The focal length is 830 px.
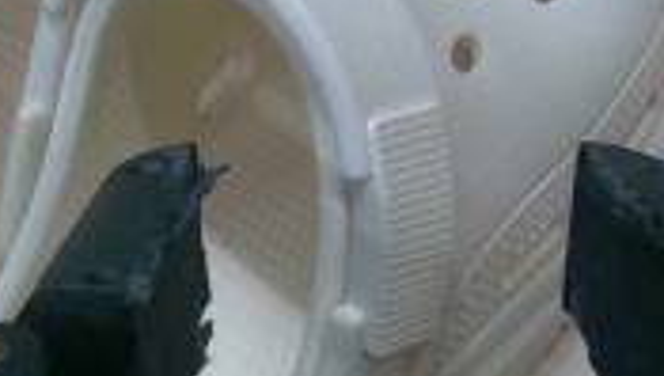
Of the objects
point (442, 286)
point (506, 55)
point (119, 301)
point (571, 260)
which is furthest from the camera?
point (506, 55)

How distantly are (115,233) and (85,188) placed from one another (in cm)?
9.0

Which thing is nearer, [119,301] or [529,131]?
[119,301]

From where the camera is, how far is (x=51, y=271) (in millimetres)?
74

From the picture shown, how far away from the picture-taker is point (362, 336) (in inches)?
4.80

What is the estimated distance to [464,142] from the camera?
142 millimetres

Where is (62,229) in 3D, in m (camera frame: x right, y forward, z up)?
(-0.054, 0.166, -0.008)

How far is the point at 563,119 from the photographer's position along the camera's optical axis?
15.5 cm

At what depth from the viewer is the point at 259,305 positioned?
213 mm

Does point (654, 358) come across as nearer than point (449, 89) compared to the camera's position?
Yes

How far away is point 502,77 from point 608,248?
0.06 meters

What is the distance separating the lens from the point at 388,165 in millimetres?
117

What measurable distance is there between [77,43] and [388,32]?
6.2 centimetres

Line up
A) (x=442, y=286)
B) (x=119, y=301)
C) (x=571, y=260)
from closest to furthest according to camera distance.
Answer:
(x=119, y=301) → (x=571, y=260) → (x=442, y=286)

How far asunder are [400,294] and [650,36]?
8.5cm

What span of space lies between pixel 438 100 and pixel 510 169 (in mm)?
30

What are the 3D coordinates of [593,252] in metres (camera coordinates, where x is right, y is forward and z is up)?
(0.030, 0.095, -0.007)

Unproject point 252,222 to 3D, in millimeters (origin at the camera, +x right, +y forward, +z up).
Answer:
(-22, 225, -9)

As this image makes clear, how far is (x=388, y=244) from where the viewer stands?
118 mm

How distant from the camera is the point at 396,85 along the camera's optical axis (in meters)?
0.12

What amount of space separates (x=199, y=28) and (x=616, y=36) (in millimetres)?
83

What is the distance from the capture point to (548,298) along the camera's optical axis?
0.17 m

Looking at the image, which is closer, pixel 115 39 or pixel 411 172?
pixel 411 172
